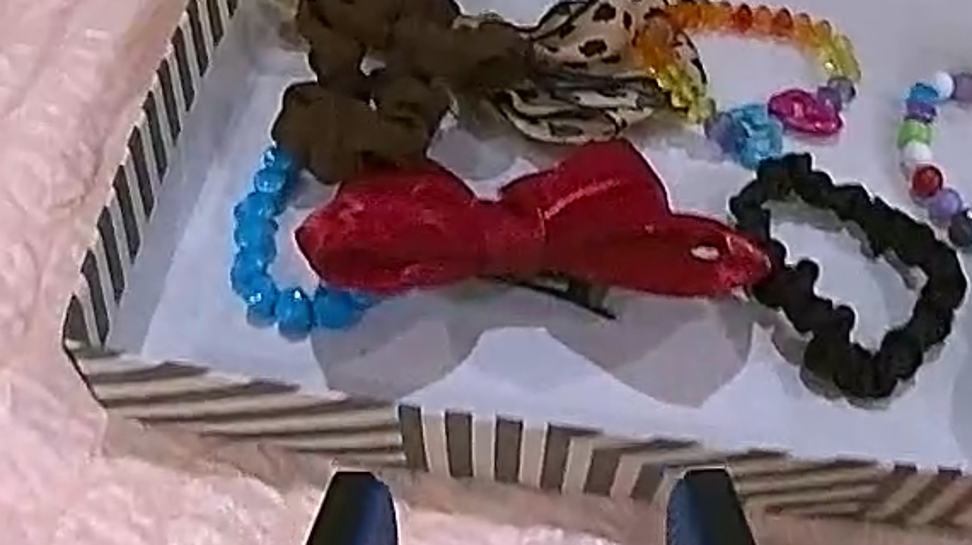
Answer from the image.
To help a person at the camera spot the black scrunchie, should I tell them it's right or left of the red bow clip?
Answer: right
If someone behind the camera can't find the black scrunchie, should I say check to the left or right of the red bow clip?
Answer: right
